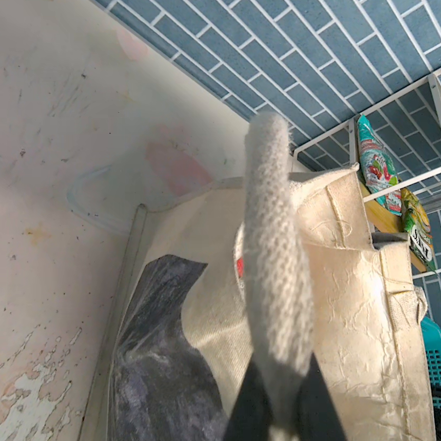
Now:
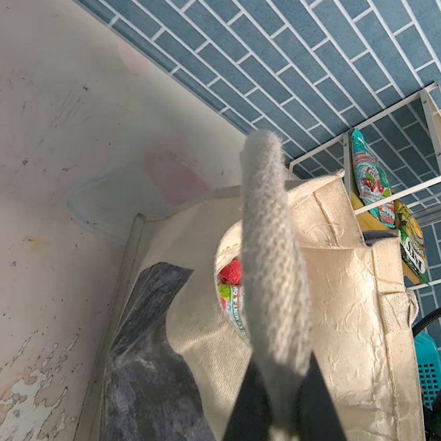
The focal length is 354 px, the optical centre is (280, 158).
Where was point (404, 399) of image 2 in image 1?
[414, 392]
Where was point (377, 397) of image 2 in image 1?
[387, 390]
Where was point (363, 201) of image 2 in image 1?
[370, 189]
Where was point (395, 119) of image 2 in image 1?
[402, 105]
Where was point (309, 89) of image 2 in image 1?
[314, 74]
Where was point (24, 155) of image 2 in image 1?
[22, 146]
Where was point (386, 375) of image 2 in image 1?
[395, 369]
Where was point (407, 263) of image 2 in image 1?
[413, 252]
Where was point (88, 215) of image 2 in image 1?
[89, 206]
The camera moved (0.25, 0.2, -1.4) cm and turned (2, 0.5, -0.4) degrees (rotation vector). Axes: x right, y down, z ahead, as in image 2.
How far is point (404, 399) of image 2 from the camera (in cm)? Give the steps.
In image 1: (414, 392)
Lens distortion: small, but non-square pixels can throw off triangulation
Depth by eye ≈ 36.9 cm
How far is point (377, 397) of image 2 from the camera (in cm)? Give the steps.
In image 1: (387, 390)
Lens distortion: small, but non-square pixels can throw off triangulation
Depth by eye ≈ 37.0 cm
